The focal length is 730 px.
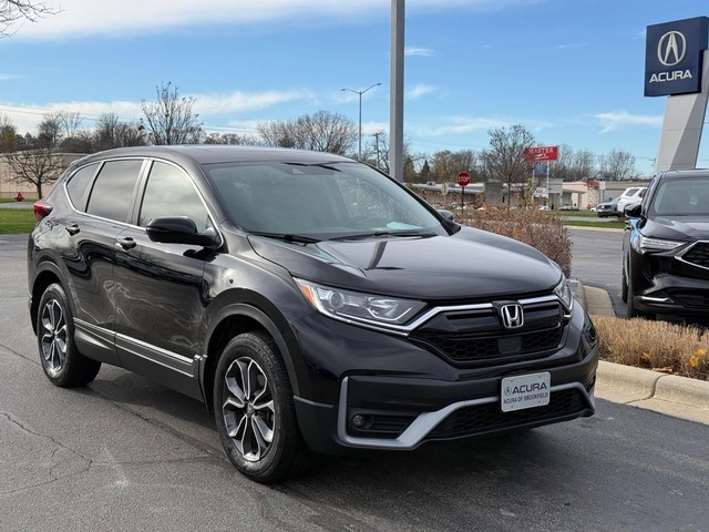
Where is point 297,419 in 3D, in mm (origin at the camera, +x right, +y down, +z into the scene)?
(-272, 733, 3482)

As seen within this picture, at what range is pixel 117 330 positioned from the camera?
4.90 meters

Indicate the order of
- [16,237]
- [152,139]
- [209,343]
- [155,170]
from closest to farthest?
[209,343], [155,170], [16,237], [152,139]

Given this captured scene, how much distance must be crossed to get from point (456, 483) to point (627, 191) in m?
45.1

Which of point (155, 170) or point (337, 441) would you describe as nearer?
point (337, 441)

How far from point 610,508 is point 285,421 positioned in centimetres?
165

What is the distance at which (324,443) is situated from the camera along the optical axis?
134 inches

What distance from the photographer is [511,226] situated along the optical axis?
11078 millimetres

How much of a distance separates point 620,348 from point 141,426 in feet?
12.7

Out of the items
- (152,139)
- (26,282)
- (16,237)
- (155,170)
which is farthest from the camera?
(152,139)

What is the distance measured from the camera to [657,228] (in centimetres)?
752

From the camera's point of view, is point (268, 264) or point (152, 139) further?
point (152, 139)

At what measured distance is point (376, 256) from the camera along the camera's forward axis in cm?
380

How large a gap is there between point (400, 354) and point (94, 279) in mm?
2777

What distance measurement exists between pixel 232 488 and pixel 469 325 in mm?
1500

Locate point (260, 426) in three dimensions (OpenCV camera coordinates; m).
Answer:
(-0.48, 0.83, 3.77)

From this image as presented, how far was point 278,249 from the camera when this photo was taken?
3805 millimetres

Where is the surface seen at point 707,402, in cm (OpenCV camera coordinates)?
(253, 98, 522)

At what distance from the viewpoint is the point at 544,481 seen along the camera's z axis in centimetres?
389

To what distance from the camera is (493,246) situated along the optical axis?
4383mm

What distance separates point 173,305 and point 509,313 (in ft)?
6.55

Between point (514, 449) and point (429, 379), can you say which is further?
point (514, 449)

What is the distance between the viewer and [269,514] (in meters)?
3.45
